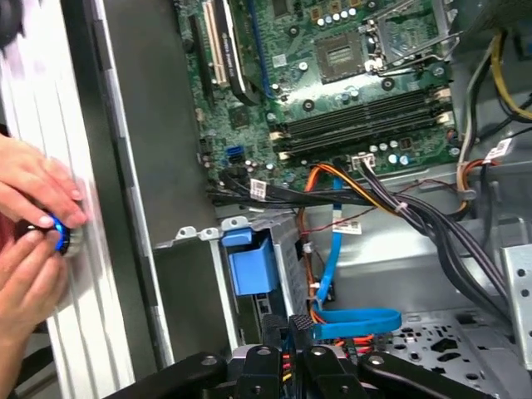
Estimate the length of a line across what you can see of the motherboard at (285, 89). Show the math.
Actual size ≈ 24.9 cm
Opposite edges: (194, 100), (449, 71)
Size in pixels = √((449 − 194)² + (100 − 71)²) = 257 px
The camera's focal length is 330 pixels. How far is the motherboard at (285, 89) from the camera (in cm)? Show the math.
Distance from the camera = focal length × actual size ÷ size in pixels = 330 × 24.9 ÷ 257 = 32.0 cm
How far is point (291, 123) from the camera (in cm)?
32.2
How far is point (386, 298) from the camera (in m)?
0.33
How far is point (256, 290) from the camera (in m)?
0.20
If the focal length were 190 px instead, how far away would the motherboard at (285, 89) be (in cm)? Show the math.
Distance from the camera = focal length × actual size ÷ size in pixels = 190 × 24.9 ÷ 257 = 18.4 cm
